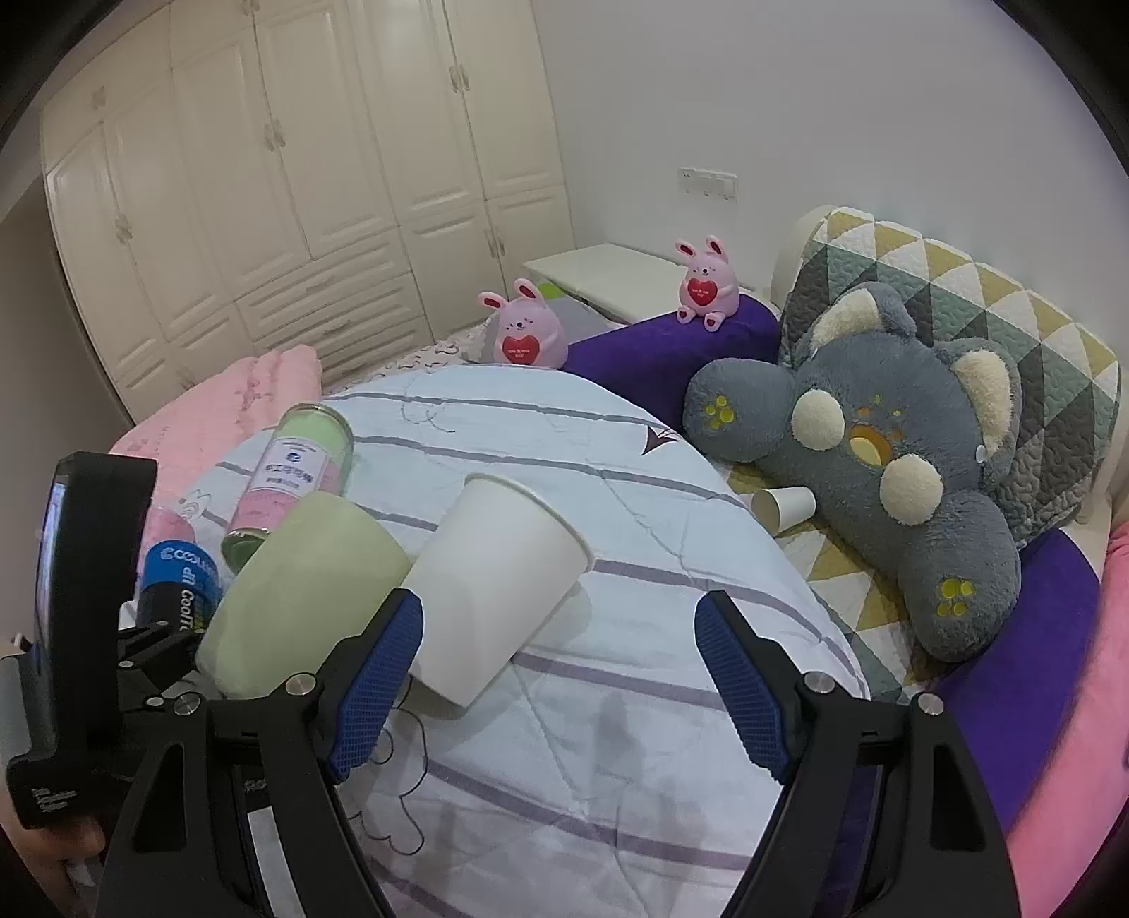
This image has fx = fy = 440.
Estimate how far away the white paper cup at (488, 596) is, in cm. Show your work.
True size ≈ 5.9 cm
Opposite edges: (427, 541), (531, 635)
Size in the image = √((531 - 427)² + (635 - 541)²) = 140 px
Depth = focal length × true size / size in the image = 440 × 5.9 / 140 = 18.5 cm
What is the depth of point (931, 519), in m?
0.40
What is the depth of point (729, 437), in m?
0.66
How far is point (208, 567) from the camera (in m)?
0.23
